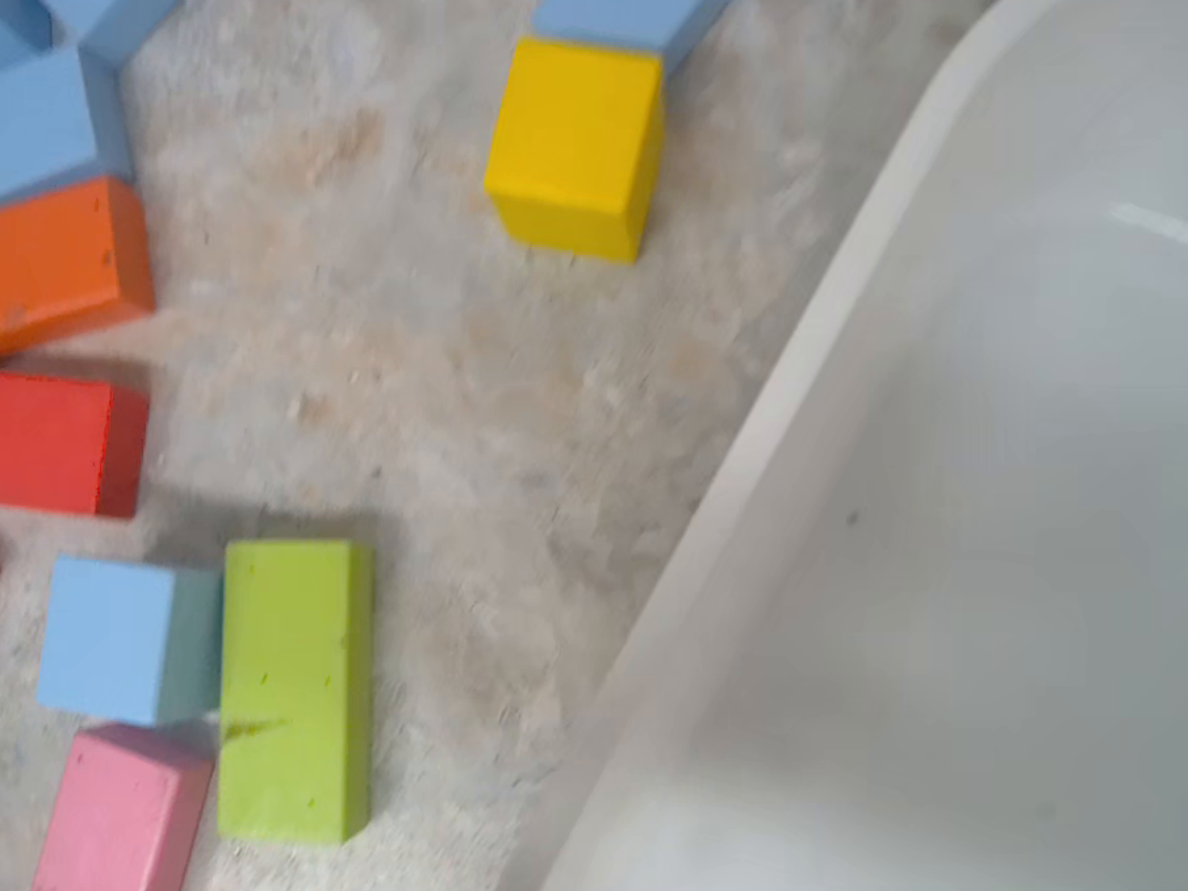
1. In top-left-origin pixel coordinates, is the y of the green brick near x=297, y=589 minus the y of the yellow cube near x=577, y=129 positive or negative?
Positive.
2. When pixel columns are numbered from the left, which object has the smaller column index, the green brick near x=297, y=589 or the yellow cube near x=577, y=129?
The green brick.
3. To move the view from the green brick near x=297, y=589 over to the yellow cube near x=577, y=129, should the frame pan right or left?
Right.
